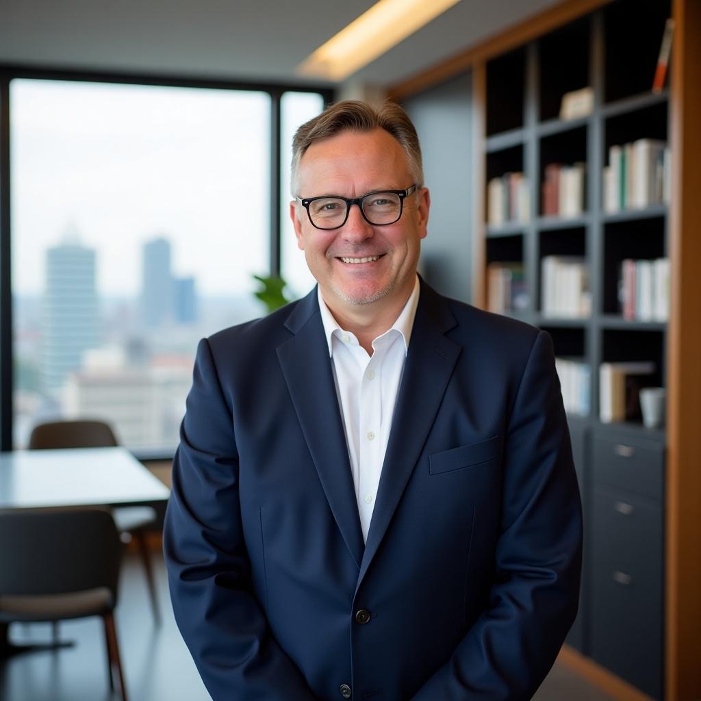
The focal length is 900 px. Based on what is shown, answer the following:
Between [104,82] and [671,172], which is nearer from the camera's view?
[671,172]

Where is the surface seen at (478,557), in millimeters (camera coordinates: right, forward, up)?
(227, 1594, -367)

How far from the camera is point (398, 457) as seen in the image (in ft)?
5.13

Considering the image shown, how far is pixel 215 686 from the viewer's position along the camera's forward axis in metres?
1.58

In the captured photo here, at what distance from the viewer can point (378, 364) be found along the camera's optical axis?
1685 millimetres

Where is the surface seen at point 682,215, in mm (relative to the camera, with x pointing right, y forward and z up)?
(1298, 3512, 525)

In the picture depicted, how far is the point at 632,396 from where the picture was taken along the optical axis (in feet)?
13.3

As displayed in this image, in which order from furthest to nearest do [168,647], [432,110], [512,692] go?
[432,110] > [168,647] > [512,692]

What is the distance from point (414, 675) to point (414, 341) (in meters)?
0.60

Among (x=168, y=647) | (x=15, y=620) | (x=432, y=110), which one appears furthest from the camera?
(x=432, y=110)

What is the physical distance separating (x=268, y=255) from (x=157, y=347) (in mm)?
996

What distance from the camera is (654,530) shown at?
3.69m

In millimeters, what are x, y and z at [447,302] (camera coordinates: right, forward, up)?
(190, 1765, 93)

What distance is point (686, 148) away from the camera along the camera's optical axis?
3498 mm

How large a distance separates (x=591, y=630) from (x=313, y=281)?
116 inches

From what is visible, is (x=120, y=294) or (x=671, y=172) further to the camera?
(x=120, y=294)

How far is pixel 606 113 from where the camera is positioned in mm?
3992

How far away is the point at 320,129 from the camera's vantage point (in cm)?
159

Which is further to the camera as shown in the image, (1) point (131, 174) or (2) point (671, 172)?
(1) point (131, 174)

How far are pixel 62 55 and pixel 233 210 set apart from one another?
4.85 feet

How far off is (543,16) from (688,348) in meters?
1.80

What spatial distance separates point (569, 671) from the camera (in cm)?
414

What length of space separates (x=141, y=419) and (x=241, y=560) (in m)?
4.59
